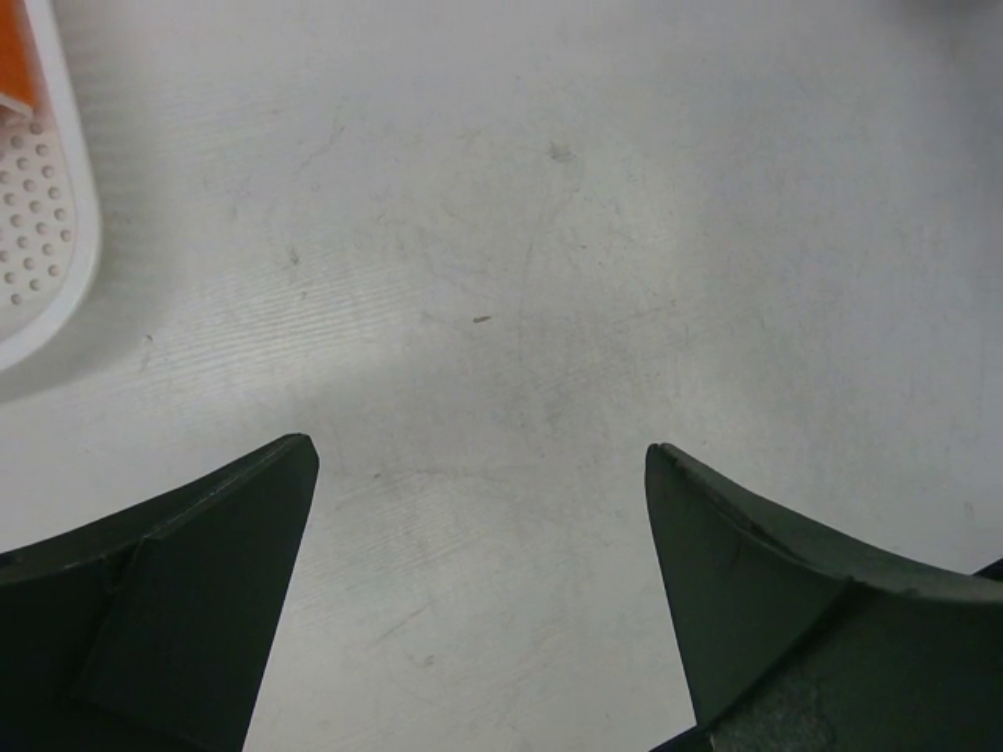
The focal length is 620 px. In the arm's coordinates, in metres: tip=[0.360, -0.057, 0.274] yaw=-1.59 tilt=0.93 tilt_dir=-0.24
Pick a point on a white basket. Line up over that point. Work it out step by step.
White basket: at (50, 218)
Where the gripper would land: (383, 413)
Offset right in the picture: about -0.186 m
Offset up in the picture: about 0.109 m
Picture right, in the arm's axes = (cos(yaw), sin(yaw)) = (cos(-1.59), sin(-1.59)) = (-0.019, -1.000)
Picture up, in the arm's axes = (-sin(yaw), cos(yaw)) = (1.000, -0.019)
Move = offset right * picture right + offset up * picture up = -0.186 * (-0.019, -1.000) + 0.109 * (1.000, -0.019) = (0.113, 0.184) m
New position = tip + move = (0.360, -0.057) + (0.113, 0.184) = (0.473, 0.127) m
Distance to move = sqrt(0.113^2 + 0.184^2) = 0.216 m
Lined up before the move (within 0.02 m)? 0.216 >= 0.02, so no
